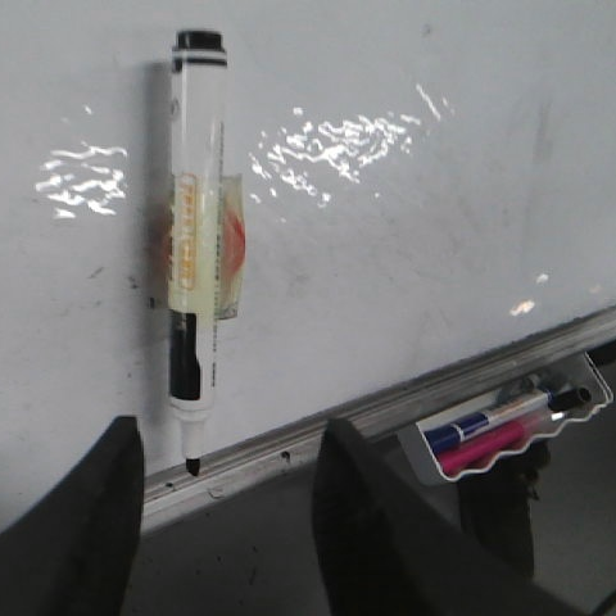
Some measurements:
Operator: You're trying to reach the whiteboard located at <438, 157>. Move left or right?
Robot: Right.
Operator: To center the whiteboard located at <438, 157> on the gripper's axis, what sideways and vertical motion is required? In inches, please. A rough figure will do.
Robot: Right 3 in, up 1 in.
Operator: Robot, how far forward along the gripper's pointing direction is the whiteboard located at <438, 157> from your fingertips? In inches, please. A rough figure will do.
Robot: About 6 in.
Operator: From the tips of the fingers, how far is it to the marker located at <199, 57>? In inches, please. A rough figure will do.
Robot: About 4 in.
